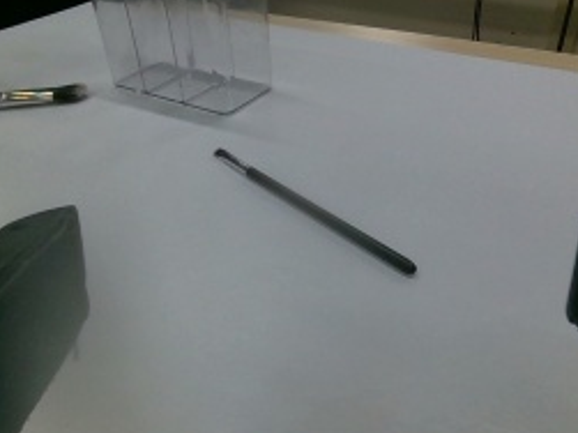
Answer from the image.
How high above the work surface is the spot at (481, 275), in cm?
0.0
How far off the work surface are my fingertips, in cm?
8.5
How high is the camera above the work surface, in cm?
15.5
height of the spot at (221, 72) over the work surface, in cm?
3.2
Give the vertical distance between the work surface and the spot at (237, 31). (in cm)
5.5
